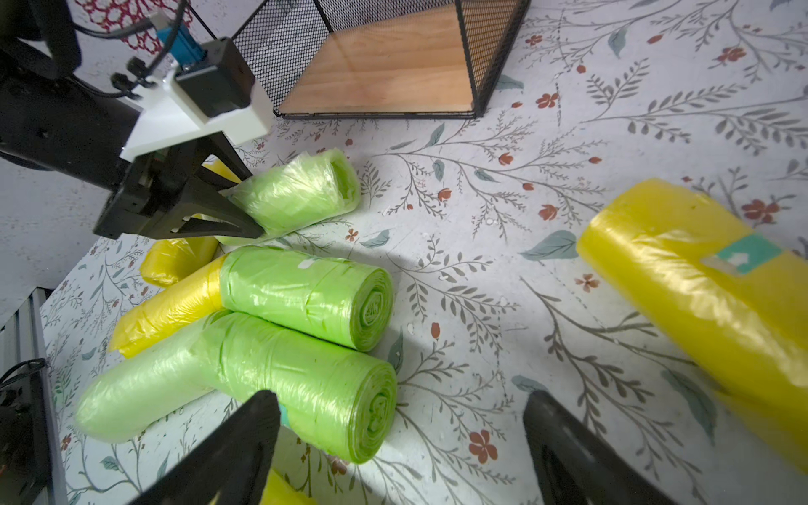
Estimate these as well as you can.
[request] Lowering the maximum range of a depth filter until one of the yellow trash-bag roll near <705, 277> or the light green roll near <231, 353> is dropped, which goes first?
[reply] the light green roll
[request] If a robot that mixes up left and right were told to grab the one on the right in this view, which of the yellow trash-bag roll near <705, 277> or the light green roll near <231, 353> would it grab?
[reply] the light green roll
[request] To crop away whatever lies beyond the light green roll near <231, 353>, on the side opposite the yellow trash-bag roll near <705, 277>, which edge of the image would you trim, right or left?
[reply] left
